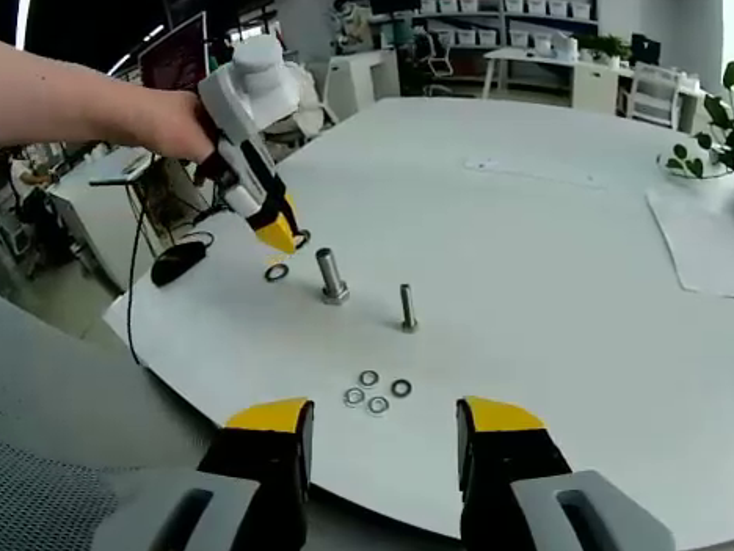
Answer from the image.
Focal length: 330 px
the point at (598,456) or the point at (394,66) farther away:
point at (394,66)
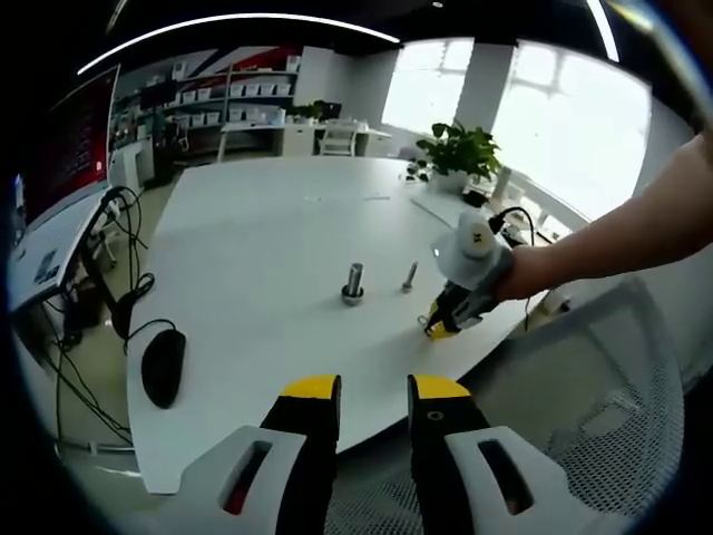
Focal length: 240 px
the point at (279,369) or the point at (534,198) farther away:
point at (534,198)
